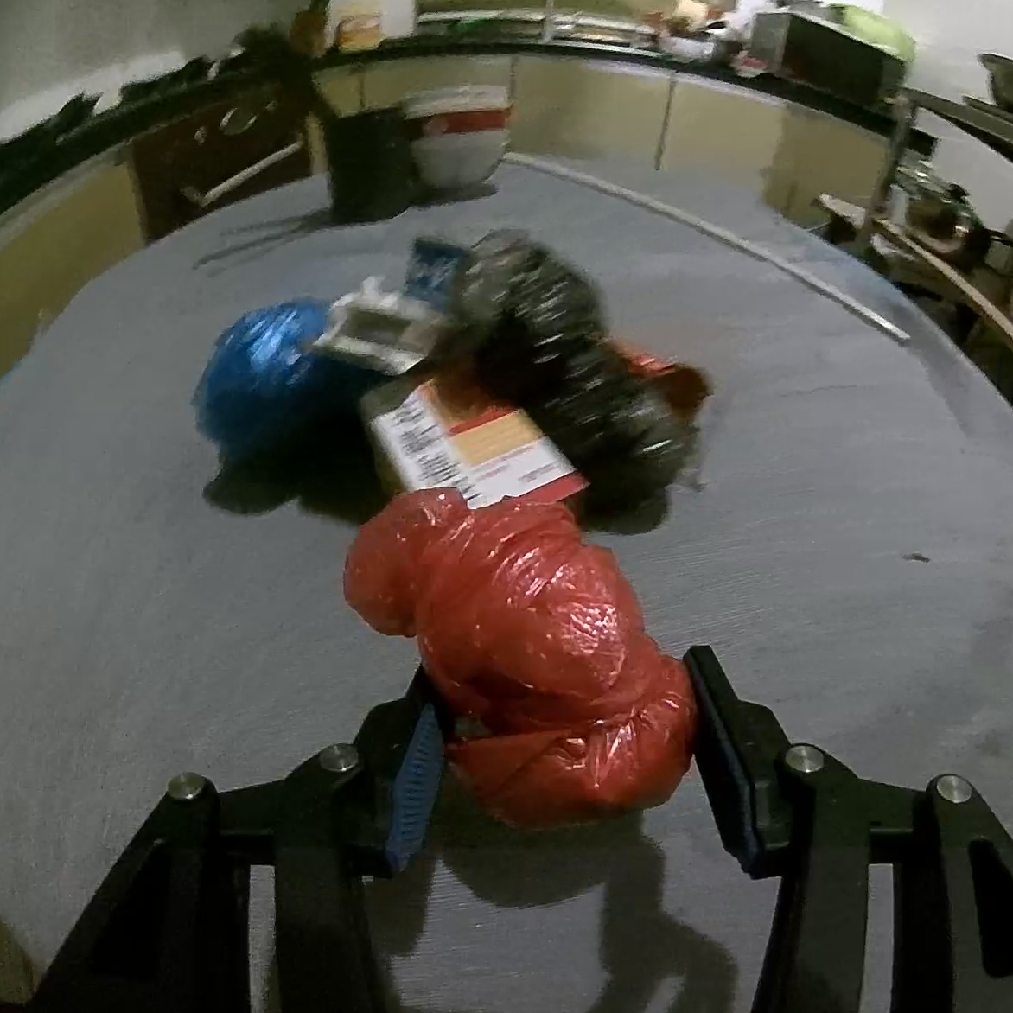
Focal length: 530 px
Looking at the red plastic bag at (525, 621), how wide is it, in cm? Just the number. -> 4.3
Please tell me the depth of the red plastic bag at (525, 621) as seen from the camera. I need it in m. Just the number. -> 0.094
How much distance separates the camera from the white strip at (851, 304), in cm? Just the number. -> 38.1
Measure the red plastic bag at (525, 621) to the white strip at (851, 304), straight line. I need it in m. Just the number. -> 0.434
